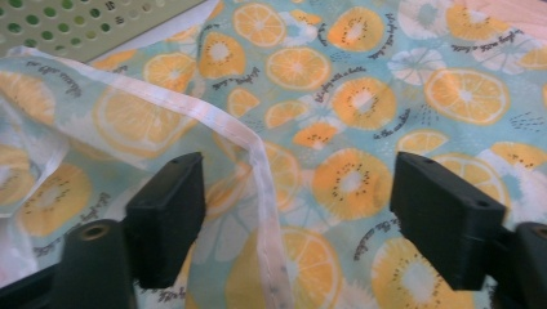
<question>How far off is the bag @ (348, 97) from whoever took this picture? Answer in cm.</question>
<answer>21.4</answer>
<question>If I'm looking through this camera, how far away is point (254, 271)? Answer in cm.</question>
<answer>14.8</answer>
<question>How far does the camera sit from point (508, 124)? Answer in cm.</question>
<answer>17.7</answer>
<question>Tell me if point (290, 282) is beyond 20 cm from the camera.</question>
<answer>No</answer>
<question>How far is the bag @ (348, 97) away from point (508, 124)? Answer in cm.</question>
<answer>10.2</answer>
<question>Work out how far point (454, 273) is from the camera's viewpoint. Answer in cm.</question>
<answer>7.2</answer>
